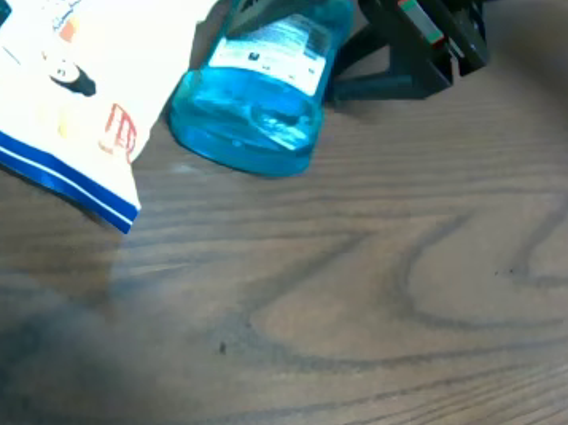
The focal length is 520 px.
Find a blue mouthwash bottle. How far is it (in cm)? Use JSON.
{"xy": [247, 112], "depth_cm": 25.2}
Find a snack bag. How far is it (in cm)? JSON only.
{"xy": [45, 75], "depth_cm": 20.6}
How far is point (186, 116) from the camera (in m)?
0.263
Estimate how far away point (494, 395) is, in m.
0.274
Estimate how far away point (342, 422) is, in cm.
24.2
